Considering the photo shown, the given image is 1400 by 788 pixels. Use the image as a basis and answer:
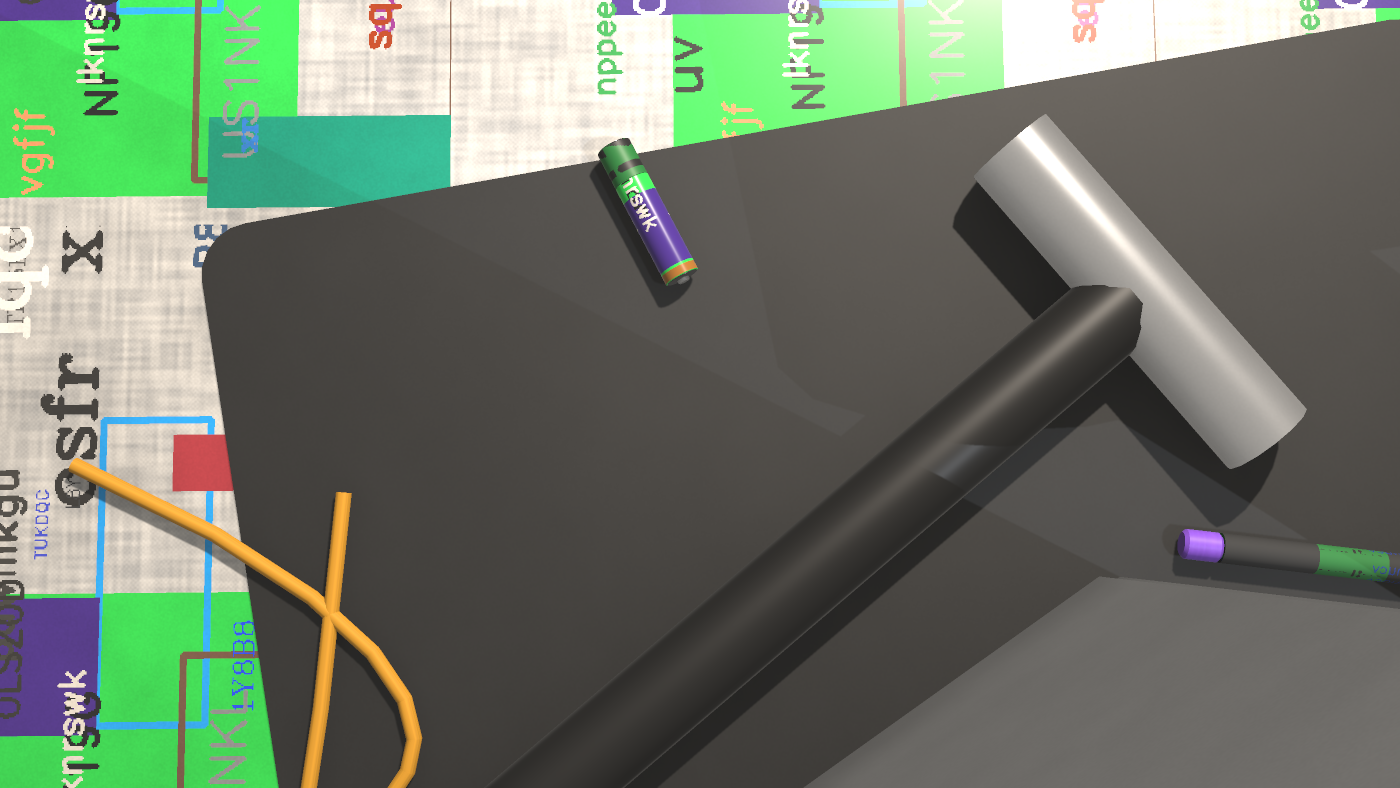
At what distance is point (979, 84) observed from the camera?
0.434m

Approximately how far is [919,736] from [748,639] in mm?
52

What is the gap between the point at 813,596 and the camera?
39.5 centimetres

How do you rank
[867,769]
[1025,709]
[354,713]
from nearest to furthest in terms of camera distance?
[1025,709], [867,769], [354,713]

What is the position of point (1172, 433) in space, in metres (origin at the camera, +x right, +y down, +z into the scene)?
(0.138, 0.012, 0.423)

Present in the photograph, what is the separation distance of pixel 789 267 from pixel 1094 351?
0.090 metres

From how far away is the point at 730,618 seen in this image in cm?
39.4

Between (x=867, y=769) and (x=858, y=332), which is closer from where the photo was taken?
(x=867, y=769)

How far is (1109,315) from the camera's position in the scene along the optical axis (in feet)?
1.315

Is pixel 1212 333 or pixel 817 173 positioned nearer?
pixel 1212 333

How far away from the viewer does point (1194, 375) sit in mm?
401

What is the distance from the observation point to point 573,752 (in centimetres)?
39.1

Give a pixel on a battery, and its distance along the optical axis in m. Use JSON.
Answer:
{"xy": [647, 211], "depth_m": 0.419}

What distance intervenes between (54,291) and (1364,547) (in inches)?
15.34

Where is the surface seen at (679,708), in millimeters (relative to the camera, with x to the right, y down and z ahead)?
(-6, 85, 392)

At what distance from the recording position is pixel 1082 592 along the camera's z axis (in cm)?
41.4

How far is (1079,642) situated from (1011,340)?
0.092 metres

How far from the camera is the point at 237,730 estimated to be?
0.416 metres
